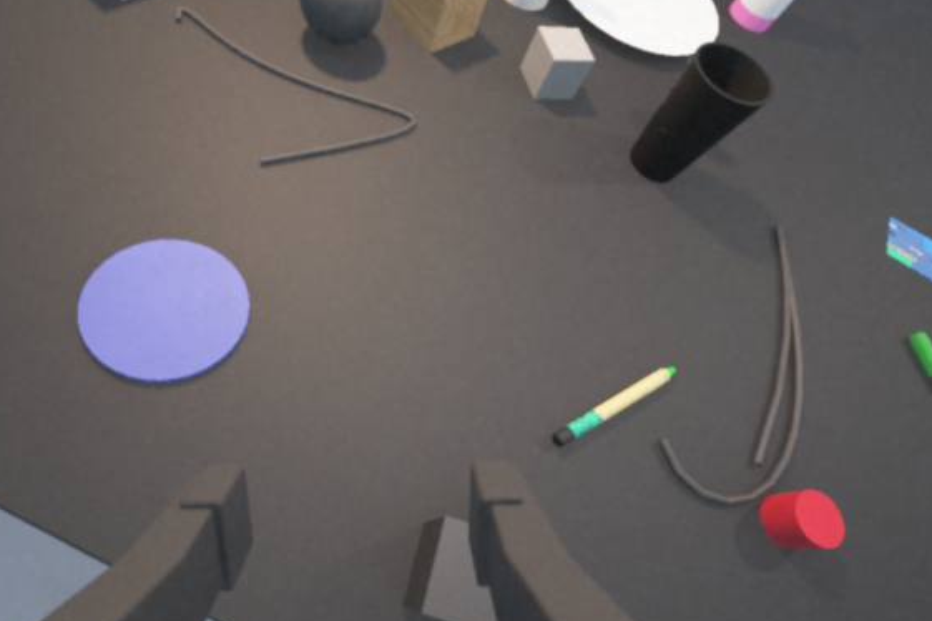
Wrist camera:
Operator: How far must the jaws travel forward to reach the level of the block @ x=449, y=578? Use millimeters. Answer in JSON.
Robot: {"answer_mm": 98}
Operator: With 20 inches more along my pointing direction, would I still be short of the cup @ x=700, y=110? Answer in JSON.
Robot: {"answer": false}
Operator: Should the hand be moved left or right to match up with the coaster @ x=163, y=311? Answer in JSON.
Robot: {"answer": "left"}
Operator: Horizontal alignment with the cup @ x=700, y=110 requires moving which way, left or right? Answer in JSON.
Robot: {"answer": "right"}
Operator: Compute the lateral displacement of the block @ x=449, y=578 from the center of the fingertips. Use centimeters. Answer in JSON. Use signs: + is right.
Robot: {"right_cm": 3.1}
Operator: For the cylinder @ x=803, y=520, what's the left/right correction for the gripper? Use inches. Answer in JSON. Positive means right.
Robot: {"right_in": 10.1}
